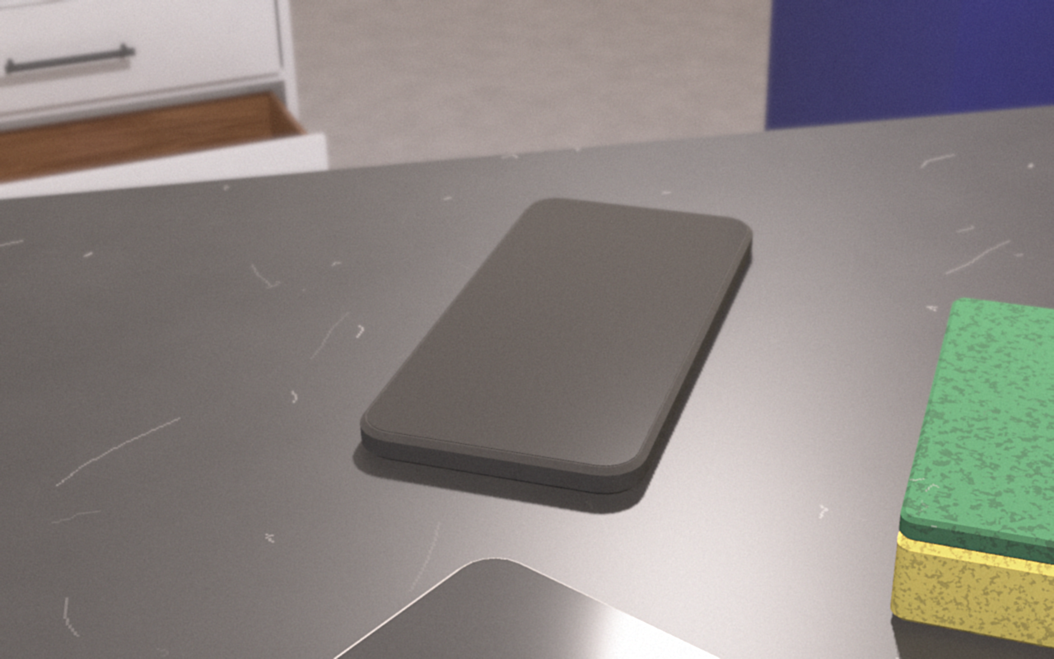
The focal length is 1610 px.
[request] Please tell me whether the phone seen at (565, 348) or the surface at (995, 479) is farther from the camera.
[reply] phone seen at (565, 348)
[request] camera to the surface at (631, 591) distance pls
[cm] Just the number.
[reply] 36.4
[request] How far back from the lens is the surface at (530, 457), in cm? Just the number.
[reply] 39.9
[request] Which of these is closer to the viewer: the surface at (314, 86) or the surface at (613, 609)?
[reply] surface at (613, 609)
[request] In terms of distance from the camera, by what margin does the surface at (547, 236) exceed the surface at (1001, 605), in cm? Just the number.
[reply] 17.1
